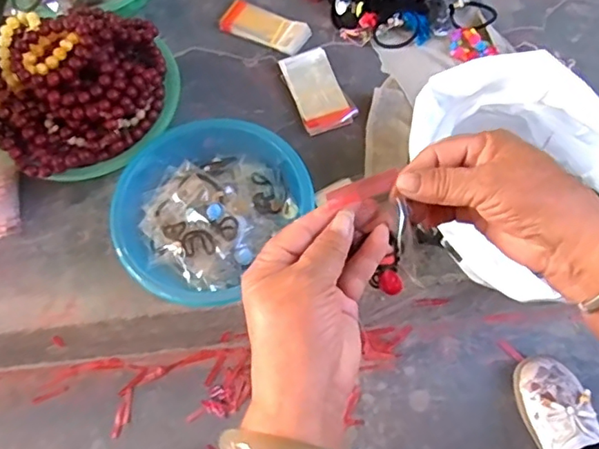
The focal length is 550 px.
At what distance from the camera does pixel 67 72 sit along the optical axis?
629 mm

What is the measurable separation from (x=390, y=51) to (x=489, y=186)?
0.537 m

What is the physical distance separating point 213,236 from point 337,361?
1.141 ft

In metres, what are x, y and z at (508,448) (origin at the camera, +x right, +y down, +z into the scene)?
(0.294, 0.315, 0.748)

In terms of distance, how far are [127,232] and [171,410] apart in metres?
0.328

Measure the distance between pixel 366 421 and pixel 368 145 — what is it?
1.276ft

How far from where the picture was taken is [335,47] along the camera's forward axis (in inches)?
31.01

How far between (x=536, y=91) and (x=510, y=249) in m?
0.327

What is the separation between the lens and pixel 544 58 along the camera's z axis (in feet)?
1.849

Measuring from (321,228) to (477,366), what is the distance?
1.847 feet

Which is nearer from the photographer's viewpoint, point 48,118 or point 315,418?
point 315,418

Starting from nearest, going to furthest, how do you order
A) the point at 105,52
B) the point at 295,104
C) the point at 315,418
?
the point at 315,418
the point at 105,52
the point at 295,104

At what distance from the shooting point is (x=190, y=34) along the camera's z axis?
822 millimetres

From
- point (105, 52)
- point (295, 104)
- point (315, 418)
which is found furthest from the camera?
point (295, 104)

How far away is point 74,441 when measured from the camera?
2.574ft

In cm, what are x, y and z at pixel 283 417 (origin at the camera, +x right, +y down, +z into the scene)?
(-0.8, 9.6, 27.2)

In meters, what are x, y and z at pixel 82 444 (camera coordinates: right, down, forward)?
(-0.305, 0.311, 0.782)

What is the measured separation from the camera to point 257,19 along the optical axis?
0.809 m

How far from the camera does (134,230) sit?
632 millimetres

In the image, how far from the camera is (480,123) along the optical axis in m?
0.696

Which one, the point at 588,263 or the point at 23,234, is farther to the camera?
the point at 23,234

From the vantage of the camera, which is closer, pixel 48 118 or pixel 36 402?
pixel 48 118

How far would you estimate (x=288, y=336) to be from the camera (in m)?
0.285
